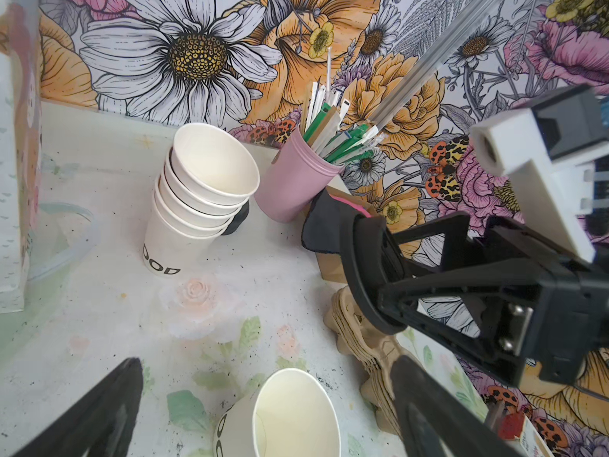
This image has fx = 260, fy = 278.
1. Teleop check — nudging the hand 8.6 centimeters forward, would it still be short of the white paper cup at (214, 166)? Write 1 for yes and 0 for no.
1
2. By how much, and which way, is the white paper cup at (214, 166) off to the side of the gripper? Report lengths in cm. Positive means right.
-5.8
